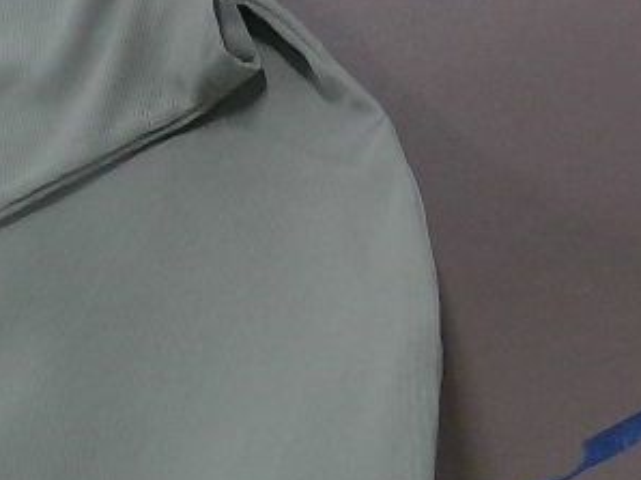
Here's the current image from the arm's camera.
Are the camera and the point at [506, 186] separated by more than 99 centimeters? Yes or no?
No.
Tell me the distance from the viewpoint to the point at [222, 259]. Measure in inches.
17 inches or so.
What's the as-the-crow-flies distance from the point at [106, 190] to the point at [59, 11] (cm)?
Straight line: 9 centimeters.
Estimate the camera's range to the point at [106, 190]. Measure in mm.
It's roughly 442 millimeters from the lens.
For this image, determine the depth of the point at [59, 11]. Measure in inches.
It's 18 inches away.
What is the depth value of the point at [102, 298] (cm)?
Close to 43 centimeters.
